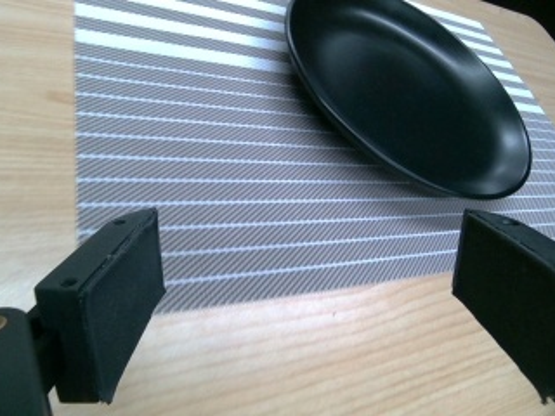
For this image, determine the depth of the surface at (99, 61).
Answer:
7.9 inches
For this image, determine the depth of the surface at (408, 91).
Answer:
11.8 inches
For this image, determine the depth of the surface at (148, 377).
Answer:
5.5 inches
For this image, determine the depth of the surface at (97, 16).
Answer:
8.5 inches
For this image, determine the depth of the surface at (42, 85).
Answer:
7.1 inches
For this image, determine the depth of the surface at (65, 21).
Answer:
8.0 inches
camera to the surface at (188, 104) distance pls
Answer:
8.3 inches
